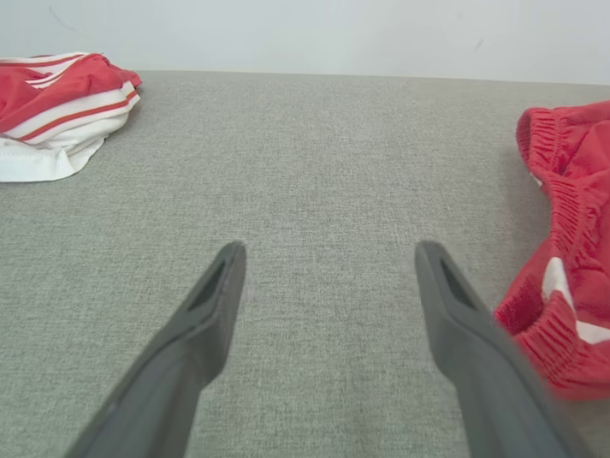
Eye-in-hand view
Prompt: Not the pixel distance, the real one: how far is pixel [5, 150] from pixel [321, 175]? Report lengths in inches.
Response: About 8.1 inches.

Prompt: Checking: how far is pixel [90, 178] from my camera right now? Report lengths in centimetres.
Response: The depth is 27.6 centimetres.

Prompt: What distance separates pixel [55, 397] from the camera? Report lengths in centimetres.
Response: Roughly 17.0 centimetres.

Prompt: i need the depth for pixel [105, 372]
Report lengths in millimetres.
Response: Its depth is about 177 millimetres.

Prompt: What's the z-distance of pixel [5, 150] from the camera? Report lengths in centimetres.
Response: Around 27.3 centimetres.

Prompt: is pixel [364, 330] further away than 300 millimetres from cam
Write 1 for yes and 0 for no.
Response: 0

